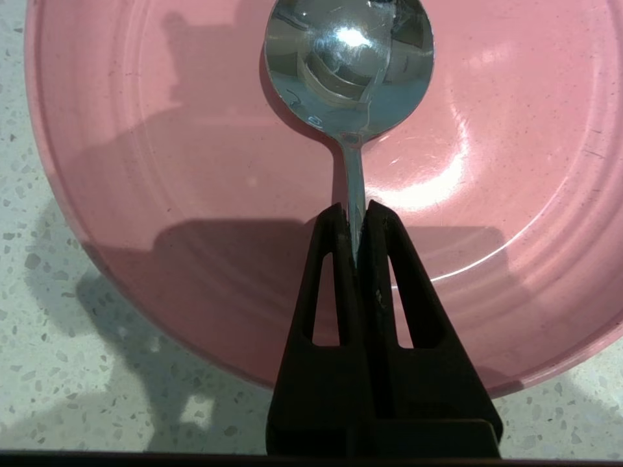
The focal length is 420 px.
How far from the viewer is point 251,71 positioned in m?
0.133

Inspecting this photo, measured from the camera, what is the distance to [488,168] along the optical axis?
131mm

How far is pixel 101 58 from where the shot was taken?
0.125m

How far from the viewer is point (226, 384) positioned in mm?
134

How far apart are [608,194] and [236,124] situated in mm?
116

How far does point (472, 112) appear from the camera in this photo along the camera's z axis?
0.132m

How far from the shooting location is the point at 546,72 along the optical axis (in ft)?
0.433

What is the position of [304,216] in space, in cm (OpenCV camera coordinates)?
(-0.3, -0.5, 13.2)

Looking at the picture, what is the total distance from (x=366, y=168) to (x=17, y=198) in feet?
0.388

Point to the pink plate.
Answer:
(548, 195)

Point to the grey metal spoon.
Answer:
(349, 65)

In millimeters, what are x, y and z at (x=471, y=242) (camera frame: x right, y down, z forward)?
(49, 3, 130)

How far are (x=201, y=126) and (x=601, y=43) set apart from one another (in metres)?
0.128

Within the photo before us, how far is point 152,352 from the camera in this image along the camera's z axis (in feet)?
0.449

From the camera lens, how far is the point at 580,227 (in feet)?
0.416

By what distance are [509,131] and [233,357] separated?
0.351 ft
